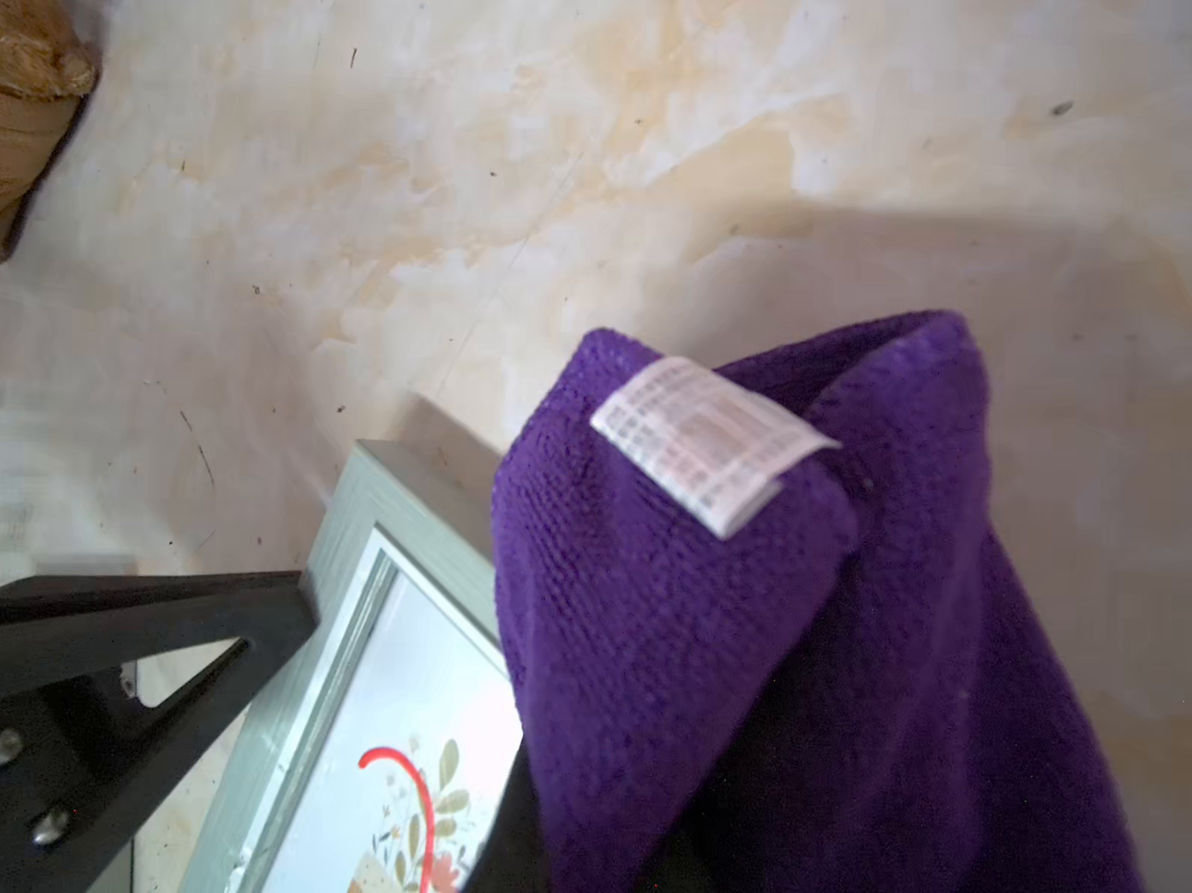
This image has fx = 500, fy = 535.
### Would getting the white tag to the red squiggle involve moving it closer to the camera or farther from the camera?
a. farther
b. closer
a

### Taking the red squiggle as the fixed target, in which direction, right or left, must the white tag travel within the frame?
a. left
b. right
a

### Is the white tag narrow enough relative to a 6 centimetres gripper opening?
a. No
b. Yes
b

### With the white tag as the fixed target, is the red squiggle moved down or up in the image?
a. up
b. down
a

